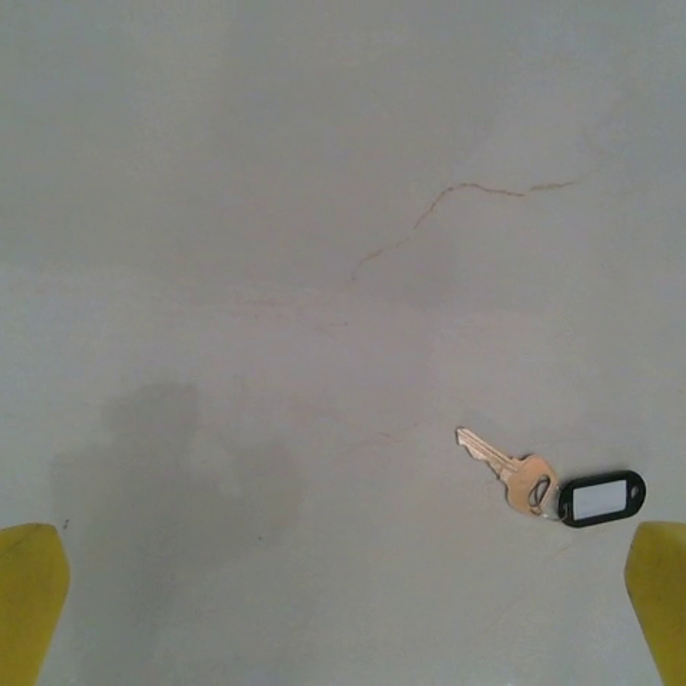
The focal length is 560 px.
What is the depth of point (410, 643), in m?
0.219
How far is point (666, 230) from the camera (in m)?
0.283
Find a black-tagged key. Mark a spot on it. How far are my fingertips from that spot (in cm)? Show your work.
Where the fingertips would meet: pixel (346, 551), depth ≈ 9.4 cm
Black-tagged key: pixel (610, 496), depth ≈ 25.3 cm
Forward = object depth - fingertip depth = 25.3 - 9.4 = 15.9 cm
Right of the fingertips ≈ 12.3 cm
Down from the fingertips ≈ 3.5 cm
Distance = sqrt(forward^2 + right^2 + down^2) = sqrt(15.9^2 + 12.3^2 + 3.5^2) = 20.4 cm
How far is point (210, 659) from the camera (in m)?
0.197
